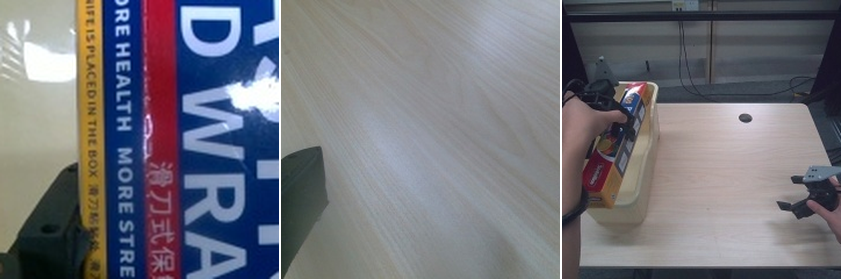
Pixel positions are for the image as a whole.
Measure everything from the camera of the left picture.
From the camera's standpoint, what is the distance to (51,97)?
335 mm

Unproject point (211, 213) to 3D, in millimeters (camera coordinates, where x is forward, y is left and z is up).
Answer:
(77, -13, -13)

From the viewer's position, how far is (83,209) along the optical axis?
0.260ft

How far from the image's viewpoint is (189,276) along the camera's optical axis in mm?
76

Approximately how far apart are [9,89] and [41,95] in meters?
0.023

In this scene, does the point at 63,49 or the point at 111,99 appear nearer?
the point at 111,99

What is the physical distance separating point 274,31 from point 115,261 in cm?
5.1

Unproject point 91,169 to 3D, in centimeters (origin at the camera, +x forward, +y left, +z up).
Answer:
(7.9, 0.8, -0.5)

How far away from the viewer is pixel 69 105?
336mm

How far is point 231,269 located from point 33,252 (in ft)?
0.114

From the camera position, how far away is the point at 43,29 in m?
0.333

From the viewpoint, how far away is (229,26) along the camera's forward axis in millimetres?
79

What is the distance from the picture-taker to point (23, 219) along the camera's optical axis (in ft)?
1.098

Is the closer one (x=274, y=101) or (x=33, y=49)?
(x=274, y=101)

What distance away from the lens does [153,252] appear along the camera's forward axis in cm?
7.7

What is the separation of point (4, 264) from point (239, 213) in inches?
1.60

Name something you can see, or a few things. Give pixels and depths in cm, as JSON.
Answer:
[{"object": "long blue cardboard plastic-wrap box", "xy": [249, 163], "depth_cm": 7.8}]
